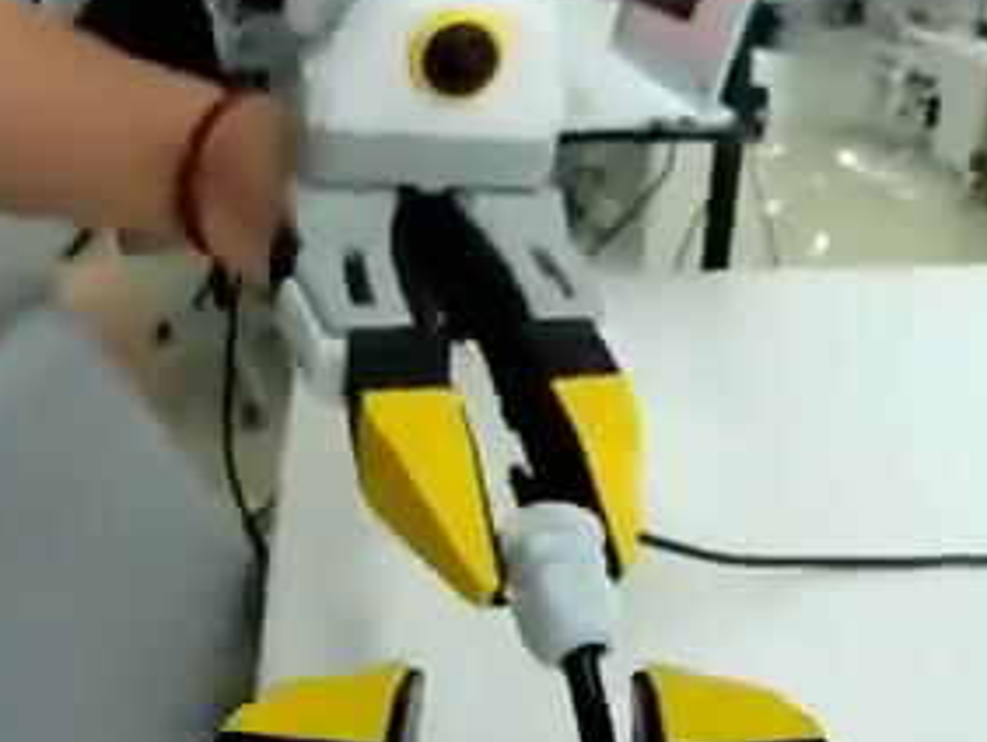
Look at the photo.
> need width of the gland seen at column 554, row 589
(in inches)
Maybe 0.8 inches.
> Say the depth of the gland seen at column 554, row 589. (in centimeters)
I'd estimate 12.9 centimeters.
